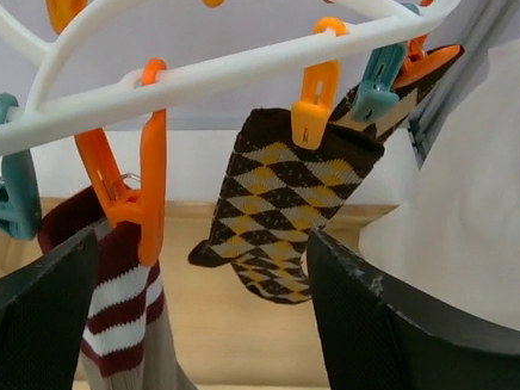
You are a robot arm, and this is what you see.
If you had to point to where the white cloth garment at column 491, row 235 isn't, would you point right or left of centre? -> left
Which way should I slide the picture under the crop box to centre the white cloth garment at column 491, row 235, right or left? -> left
